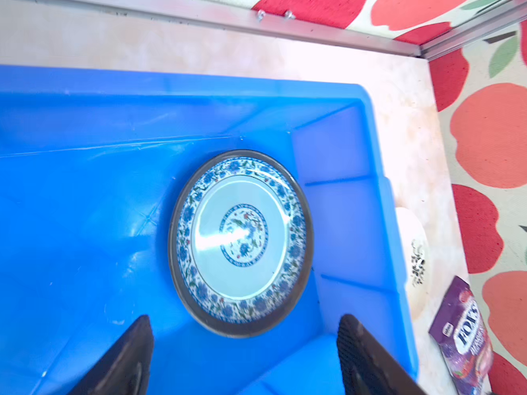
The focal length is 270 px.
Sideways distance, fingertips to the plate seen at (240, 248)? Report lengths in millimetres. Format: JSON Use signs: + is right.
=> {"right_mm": -4}
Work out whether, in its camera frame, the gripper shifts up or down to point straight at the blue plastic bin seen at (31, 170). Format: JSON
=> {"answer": "up"}
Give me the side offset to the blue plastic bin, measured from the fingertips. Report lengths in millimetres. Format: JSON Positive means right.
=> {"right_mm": -136}
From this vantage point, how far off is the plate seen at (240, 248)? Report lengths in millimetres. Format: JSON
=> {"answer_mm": 242}
